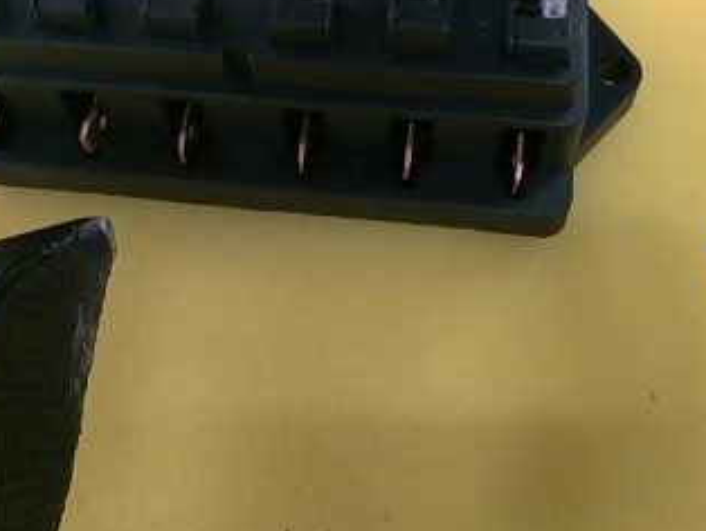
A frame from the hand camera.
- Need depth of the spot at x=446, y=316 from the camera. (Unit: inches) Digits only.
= 5
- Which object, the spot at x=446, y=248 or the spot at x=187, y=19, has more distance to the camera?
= spot at x=446, y=248
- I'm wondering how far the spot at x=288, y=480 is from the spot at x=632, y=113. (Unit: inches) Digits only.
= 3
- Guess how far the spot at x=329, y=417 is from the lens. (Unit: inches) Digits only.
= 5
